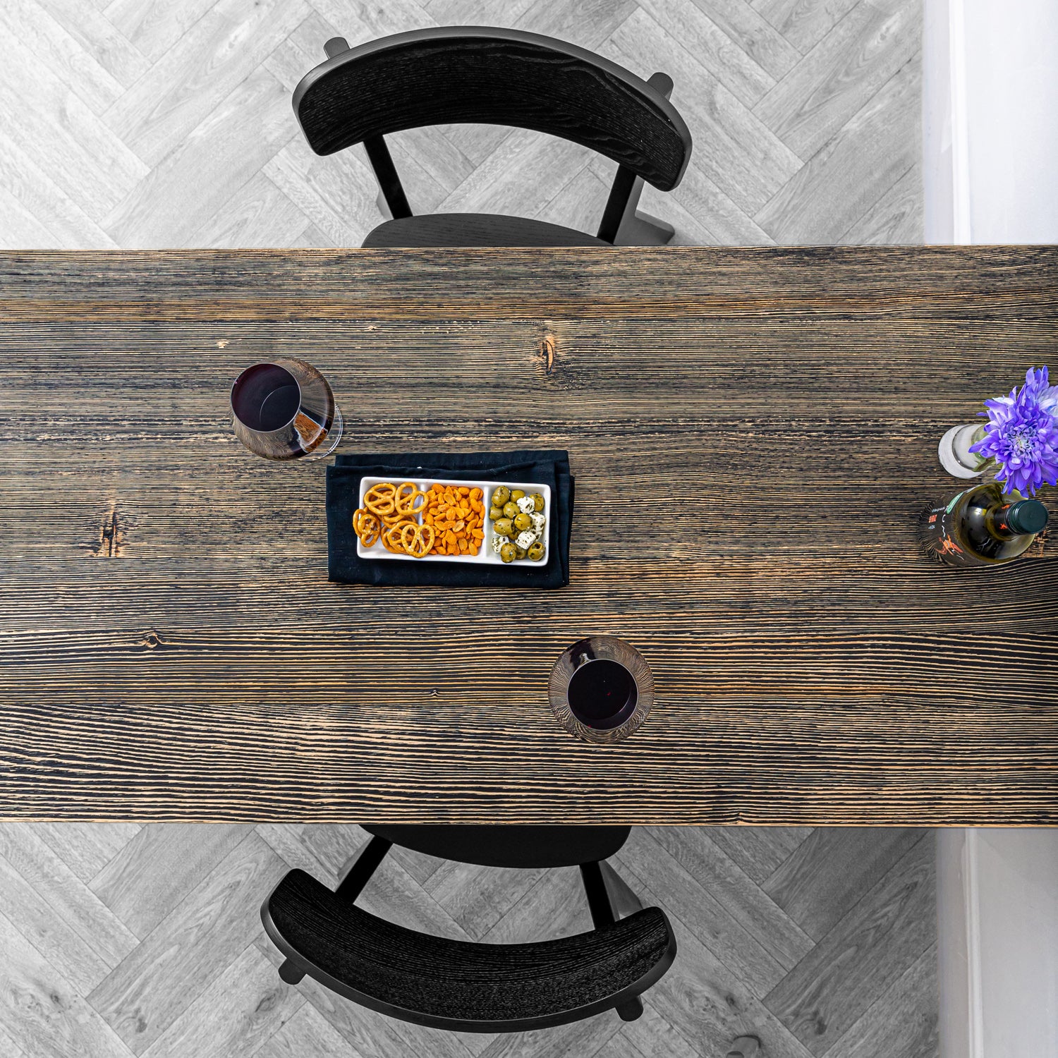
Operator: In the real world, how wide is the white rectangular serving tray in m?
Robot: 0.1 m
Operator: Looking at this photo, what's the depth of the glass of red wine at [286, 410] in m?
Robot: 1.5 m
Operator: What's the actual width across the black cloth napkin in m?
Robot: 0.2 m
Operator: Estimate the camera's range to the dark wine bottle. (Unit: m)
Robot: 1.5 m
